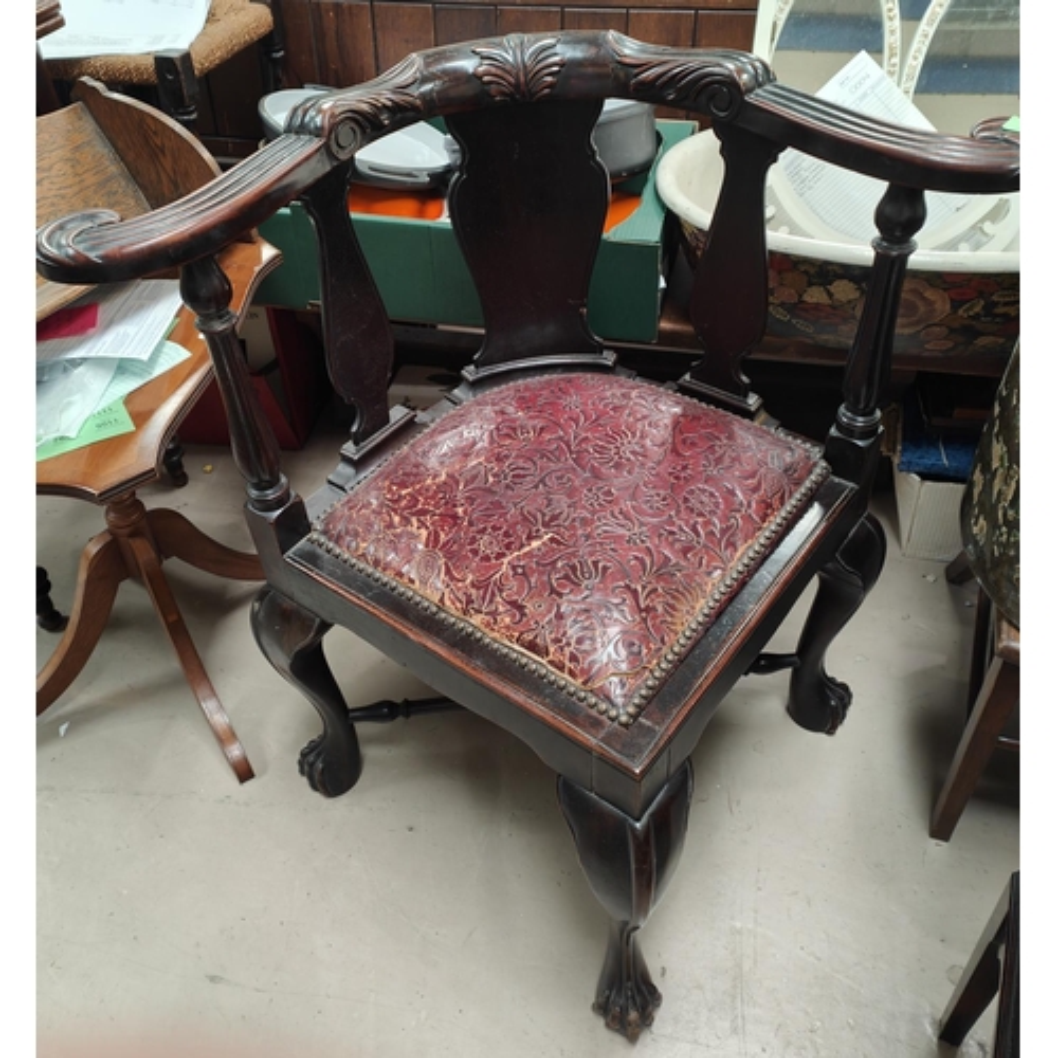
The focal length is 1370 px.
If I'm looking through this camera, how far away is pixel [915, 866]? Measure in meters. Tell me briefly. Approximately 1.27 m.
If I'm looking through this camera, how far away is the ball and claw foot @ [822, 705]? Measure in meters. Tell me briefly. Approximately 1.35 m.
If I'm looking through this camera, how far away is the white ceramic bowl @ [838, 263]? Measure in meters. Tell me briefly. Approximately 1.31 m.
